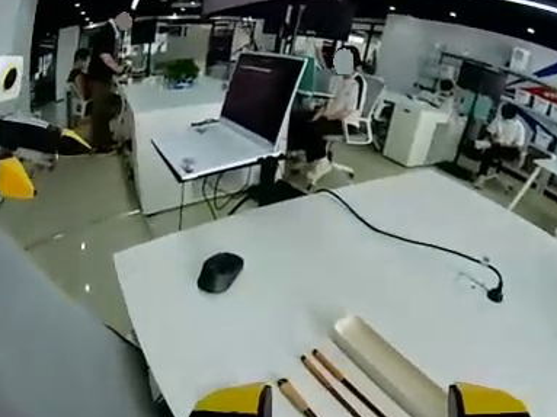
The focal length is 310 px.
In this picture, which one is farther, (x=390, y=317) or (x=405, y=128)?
(x=405, y=128)

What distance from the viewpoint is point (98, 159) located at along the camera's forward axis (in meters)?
3.547

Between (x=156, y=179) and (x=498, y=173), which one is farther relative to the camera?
(x=498, y=173)

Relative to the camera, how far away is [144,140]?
2091 mm

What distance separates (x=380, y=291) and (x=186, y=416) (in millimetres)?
398

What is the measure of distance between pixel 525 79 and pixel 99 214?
20.412 feet

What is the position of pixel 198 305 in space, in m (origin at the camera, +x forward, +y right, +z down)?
(0.483, -0.139, 0.155)

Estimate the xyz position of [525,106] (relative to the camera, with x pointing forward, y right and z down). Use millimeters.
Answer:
(3769, 3991, -1954)

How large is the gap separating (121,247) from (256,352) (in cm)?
194.7

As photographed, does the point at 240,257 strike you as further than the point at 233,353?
Yes

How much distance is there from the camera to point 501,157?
3.479 meters

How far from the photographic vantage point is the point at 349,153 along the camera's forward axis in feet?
12.998

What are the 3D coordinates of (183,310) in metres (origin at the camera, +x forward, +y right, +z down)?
(0.474, -0.163, 0.160)

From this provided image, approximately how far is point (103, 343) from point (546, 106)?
5.834m

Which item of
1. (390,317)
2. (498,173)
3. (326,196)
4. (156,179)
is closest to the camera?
(390,317)

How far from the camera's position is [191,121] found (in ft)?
7.281

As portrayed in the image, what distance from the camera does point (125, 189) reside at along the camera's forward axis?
9.125 ft

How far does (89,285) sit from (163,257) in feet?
4.928

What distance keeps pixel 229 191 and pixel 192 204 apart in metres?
0.332

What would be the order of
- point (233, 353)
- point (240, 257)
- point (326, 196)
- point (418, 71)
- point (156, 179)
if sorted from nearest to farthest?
point (233, 353), point (240, 257), point (326, 196), point (156, 179), point (418, 71)

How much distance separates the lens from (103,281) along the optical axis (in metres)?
1.705

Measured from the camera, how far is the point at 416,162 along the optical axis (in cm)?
401.8

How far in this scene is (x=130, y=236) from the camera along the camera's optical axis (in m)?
2.129
